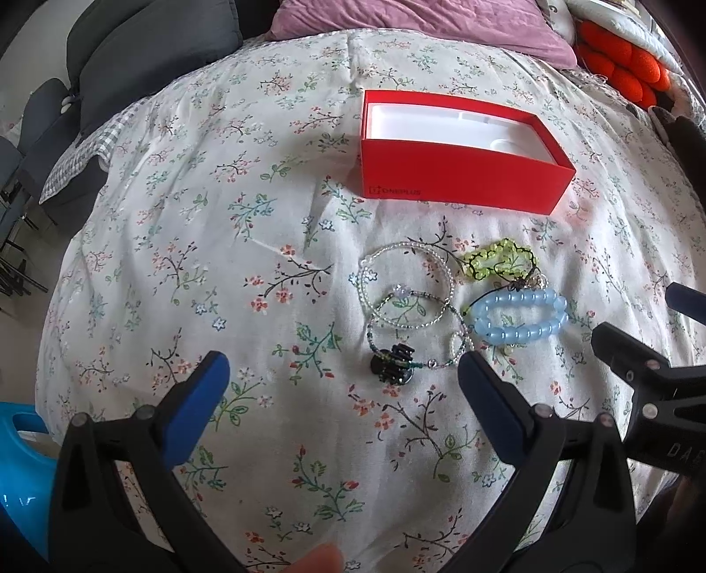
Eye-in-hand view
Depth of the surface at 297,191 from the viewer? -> The camera's distance to the surface at 297,191 comes out to 215 millimeters.
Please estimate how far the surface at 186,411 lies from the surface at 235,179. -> The vector from the surface at 186,411 to the surface at 235,179 has a length of 223 millimeters.
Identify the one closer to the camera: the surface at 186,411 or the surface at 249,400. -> Depth-wise, of the surface at 186,411 and the surface at 249,400, the nearer is the surface at 186,411.
